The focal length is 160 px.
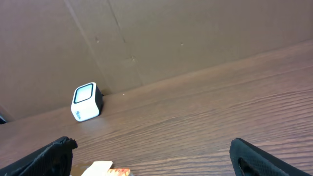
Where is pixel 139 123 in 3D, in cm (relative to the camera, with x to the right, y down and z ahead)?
(-4.2, 9.9, 43.2)

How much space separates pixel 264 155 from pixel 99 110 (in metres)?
0.54

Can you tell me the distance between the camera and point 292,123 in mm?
280

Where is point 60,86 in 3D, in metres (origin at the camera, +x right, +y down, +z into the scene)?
(-0.422, -0.001, 0.699)

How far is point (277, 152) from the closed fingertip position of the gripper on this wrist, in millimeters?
251

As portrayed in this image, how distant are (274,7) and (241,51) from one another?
0.517ft

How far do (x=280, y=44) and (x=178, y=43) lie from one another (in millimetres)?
355

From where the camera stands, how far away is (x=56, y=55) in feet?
2.07

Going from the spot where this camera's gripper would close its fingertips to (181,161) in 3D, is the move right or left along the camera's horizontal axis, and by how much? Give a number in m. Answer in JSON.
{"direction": "right", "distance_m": 0.048}

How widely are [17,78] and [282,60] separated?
1021mm

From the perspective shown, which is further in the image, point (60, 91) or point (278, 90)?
point (60, 91)

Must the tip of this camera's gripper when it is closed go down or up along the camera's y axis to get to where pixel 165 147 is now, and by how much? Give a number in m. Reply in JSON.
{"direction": "down", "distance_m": 0.091}

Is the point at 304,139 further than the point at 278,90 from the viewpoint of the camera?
No

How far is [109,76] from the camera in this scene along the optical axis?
65.6cm

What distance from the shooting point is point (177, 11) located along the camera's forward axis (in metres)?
0.53

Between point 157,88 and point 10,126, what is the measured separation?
75.3cm

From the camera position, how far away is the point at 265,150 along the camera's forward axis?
254 millimetres

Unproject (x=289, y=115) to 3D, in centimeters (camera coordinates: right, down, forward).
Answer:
(25.4, 5.4, 29.6)

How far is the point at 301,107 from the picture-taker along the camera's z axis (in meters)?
0.30

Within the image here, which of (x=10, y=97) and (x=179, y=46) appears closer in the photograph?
(x=179, y=46)

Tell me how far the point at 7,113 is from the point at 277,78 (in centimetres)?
114.1

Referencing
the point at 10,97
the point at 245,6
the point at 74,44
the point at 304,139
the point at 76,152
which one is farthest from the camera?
the point at 10,97

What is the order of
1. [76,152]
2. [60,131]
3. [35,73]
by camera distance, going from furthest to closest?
[35,73], [60,131], [76,152]

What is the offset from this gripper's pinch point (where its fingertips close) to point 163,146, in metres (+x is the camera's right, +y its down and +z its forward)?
(0.018, 0.090, 0.239)

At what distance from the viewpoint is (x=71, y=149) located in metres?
0.09

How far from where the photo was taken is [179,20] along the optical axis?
0.54 metres

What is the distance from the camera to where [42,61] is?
25.58 inches
